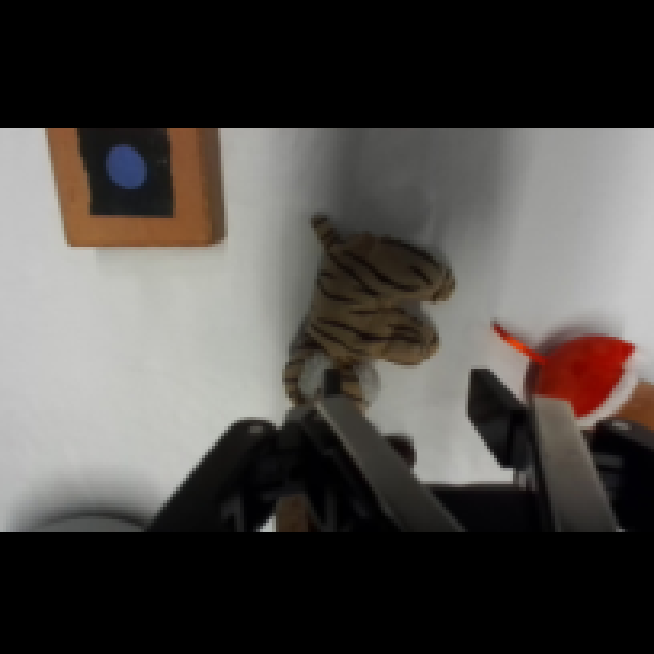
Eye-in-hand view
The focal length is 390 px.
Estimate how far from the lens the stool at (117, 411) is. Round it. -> I can't find the stool in this picture.
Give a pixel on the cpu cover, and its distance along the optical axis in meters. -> I don't see the cpu cover anywhere in the frame.
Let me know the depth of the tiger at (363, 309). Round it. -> about 0.23m
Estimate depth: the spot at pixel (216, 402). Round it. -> about 0.31m
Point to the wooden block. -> (136, 184)
